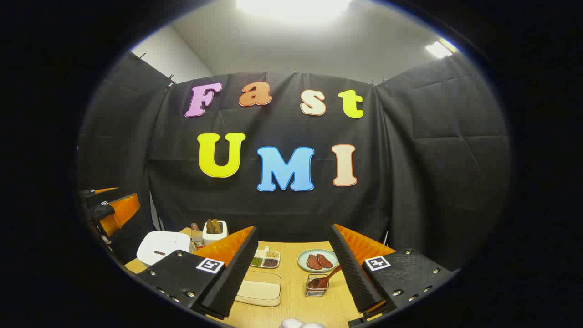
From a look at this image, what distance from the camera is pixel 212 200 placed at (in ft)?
2.659

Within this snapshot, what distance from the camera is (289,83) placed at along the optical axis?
3.037 ft

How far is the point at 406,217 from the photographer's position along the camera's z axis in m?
0.637

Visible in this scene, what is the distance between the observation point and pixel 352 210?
0.886 metres

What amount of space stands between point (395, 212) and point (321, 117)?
0.864 m

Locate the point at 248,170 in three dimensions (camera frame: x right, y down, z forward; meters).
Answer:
(-0.262, 0.024, 0.853)

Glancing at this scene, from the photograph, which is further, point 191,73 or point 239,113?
point 191,73

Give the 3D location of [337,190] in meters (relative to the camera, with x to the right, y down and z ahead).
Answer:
(0.284, 0.170, 0.901)

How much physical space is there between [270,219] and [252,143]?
0.539m

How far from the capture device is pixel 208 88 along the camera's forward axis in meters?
0.815

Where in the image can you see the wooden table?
(296, 309)

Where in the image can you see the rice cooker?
(161, 246)

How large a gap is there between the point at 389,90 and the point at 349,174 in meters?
0.872

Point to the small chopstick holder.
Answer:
(315, 291)

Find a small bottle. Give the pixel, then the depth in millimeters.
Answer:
(197, 237), 503 millimeters

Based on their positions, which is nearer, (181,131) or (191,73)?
(181,131)

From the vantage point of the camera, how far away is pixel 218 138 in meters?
0.818

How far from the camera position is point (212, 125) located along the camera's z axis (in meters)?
0.817

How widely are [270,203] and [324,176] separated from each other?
37.5cm

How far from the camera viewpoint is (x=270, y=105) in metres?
0.884
